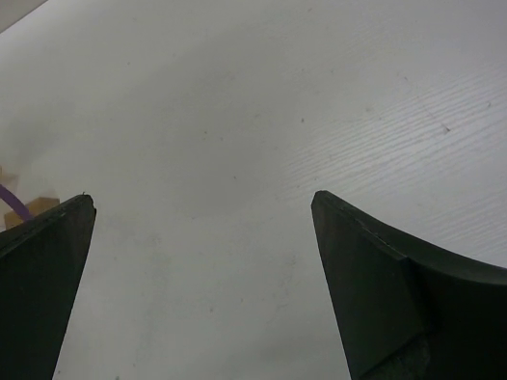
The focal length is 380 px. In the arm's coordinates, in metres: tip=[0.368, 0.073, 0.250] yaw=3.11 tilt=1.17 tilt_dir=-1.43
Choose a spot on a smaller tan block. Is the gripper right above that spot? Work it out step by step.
Smaller tan block: at (12, 216)
Going straight down, the gripper lands at: (303, 229)
Offset right in the image ~ -0.354 m
Offset up in the image ~ 0.024 m
Image right, in the arm's axes = (cos(yaw), sin(yaw)) = (cos(3.11), sin(3.11)) = (-1.000, 0.032)
Image up, in the arm's axes = (-sin(yaw), cos(yaw)) = (-0.032, -1.000)
Move = offset right * image right + offset up * image up = -0.354 * (-1.000, 0.032) + 0.024 * (-0.032, -1.000) = (0.353, -0.035) m
Target = tip + move = (0.368, 0.073) + (0.353, -0.035) = (0.721, 0.038) m
Length of the move = sqrt(0.353**2 + (-0.035)**2) = 0.355 m
Lined up (within 0.02 m)? 0.355 >= 0.02, so no
